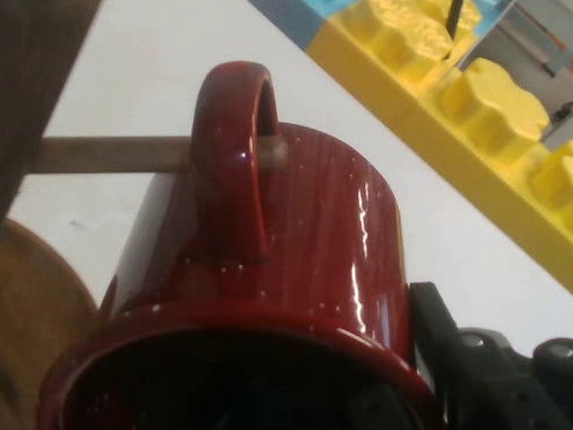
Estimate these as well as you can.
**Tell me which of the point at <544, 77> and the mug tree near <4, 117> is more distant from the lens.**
The point at <544, 77>.

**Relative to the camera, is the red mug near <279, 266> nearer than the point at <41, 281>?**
Yep.

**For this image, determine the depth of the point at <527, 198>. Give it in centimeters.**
Close to 84.4cm.

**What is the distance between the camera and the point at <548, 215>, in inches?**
Somewhere near 33.2in.

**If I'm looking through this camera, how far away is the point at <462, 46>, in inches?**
It's about 39.9in away.

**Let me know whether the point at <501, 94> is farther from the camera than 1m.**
Nope.

